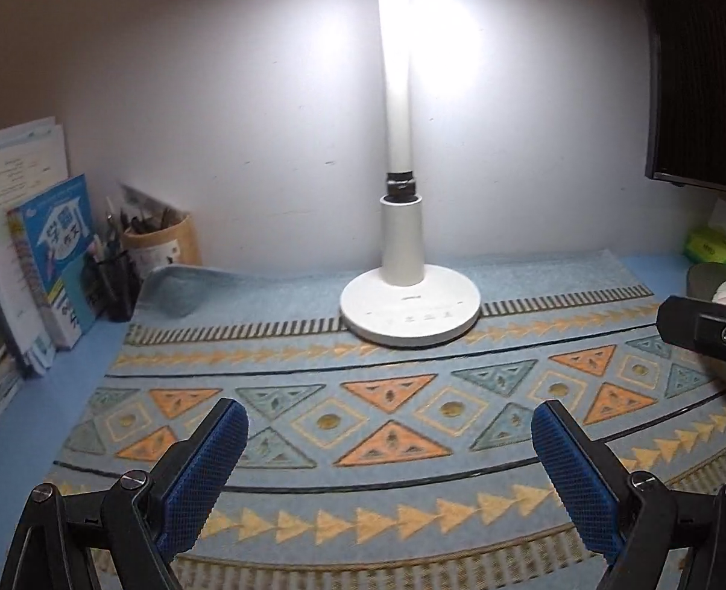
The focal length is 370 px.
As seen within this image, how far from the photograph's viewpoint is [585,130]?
1.317 feet

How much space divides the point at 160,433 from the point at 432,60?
48.2 cm

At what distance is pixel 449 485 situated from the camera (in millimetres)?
221

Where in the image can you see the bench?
(59, 379)

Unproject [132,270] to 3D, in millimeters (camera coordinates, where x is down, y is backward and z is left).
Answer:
(-33, -425, 309)

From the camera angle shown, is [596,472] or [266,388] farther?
[266,388]

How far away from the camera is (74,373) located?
0.35m

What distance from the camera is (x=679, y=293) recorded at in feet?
1.25

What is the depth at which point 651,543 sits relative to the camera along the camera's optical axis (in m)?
0.04

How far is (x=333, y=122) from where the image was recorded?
0.41 meters

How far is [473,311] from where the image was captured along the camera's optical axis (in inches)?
14.55

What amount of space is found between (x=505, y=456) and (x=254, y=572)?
0.621ft

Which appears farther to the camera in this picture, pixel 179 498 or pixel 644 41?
pixel 644 41

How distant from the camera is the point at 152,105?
38.3cm

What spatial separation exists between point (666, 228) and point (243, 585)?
72.0 centimetres

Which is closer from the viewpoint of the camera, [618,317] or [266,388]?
[266,388]

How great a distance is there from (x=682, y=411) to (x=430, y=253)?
0.36 meters

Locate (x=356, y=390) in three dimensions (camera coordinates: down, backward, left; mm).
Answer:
(82, -312, 6)
